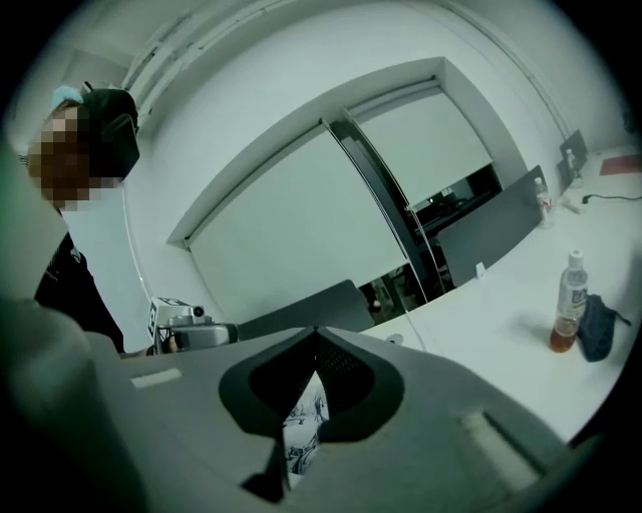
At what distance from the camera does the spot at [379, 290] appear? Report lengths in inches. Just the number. 30.2
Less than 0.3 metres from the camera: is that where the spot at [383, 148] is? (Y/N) N.
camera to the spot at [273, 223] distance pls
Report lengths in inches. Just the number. 30.4
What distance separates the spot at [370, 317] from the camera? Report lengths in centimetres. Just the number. 55.7
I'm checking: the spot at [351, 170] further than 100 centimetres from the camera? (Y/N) N.
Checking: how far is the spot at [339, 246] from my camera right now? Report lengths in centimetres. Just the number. 72.0
